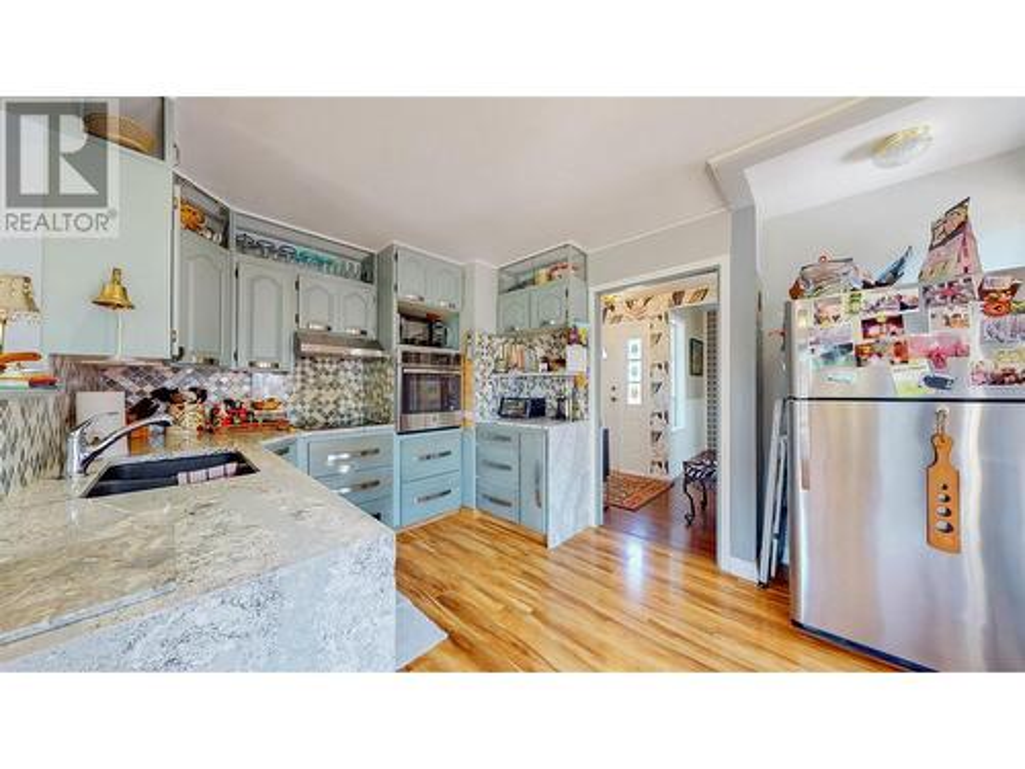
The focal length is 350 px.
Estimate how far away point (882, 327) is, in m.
1.40
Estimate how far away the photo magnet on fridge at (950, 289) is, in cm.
128.2
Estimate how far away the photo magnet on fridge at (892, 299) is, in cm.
139.0
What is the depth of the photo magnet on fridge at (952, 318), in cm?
128.2
